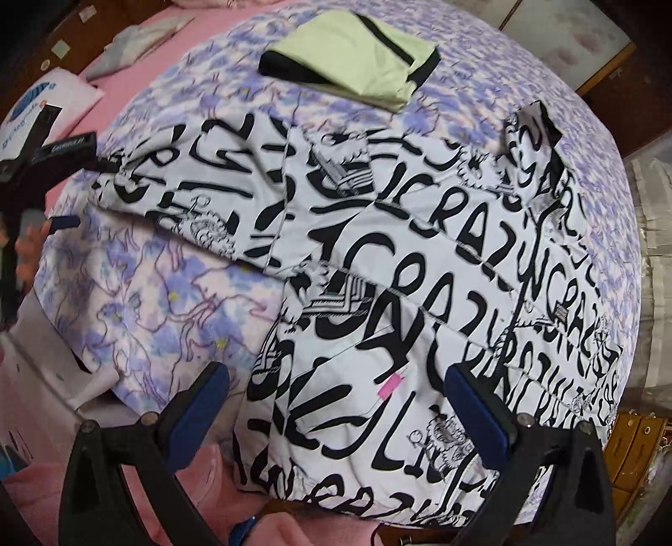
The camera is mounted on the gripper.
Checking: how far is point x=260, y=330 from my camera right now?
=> Around 278 millimeters
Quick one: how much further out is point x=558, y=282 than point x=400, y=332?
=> Around 46 millimeters
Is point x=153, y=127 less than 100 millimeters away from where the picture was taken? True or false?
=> False
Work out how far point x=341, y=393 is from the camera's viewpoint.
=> Around 274 millimeters
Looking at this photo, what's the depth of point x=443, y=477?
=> Around 263 millimeters
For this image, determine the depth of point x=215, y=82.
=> Around 311 millimeters
